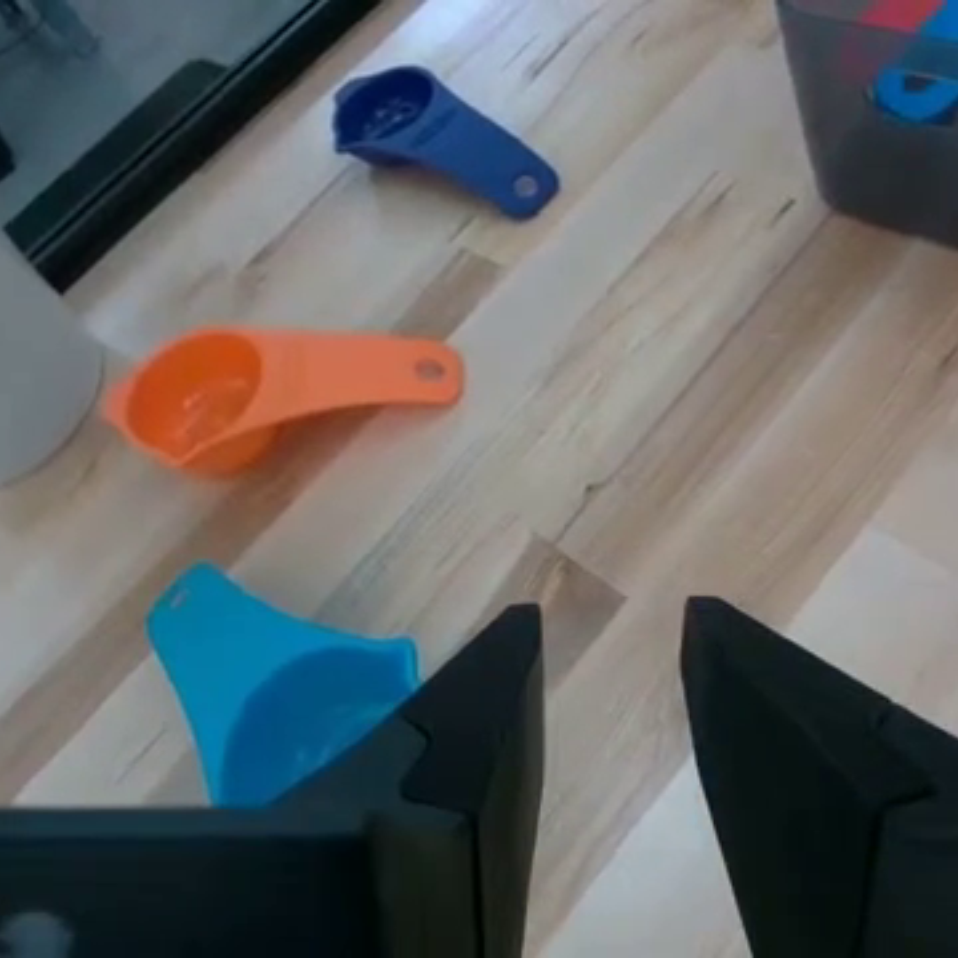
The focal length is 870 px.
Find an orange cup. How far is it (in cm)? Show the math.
Position in the image: (206, 400)
Endpoints: (105, 403), (451, 403)
Size in pixels = 451 - 105 = 346 px
Actual size ≈ 13.8 cm
Depth = focal length * actual size / size in pixels = 870 * 13.8 / 346 = 34.7 cm
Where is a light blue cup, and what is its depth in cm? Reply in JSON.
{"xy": [288, 687], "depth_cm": 25.5}
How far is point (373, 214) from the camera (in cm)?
40.1
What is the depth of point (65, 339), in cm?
38.3
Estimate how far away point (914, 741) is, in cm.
6.7
